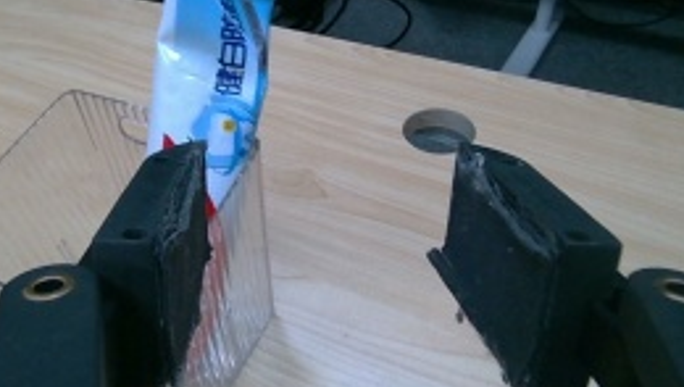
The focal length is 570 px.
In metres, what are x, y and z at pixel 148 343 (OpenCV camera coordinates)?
(-0.026, 0.020, 0.075)

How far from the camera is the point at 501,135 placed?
0.401 meters

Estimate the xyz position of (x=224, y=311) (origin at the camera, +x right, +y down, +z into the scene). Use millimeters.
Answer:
(-50, 50, 242)

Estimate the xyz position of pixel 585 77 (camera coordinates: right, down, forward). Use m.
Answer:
(0.602, -0.291, 1.480)

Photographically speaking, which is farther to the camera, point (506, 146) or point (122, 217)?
point (506, 146)

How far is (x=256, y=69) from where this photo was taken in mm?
215

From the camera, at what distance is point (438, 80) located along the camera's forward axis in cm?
44.8

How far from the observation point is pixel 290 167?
15.20 inches

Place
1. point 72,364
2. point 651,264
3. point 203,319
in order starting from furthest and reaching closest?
point 651,264 > point 203,319 > point 72,364

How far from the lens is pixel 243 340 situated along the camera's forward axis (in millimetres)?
275

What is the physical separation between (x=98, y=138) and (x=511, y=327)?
242mm

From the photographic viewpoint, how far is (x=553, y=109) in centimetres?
41.9

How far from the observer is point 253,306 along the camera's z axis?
275mm

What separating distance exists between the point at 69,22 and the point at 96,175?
1.093 feet

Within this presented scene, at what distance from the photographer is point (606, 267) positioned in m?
0.077

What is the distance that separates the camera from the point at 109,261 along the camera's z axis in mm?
71

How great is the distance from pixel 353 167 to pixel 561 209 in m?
0.302

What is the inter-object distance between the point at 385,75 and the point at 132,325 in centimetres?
40.3

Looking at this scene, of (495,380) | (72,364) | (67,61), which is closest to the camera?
(72,364)

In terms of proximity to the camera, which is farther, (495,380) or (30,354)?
(495,380)

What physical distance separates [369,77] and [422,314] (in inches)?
8.49

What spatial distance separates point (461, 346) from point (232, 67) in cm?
17.8
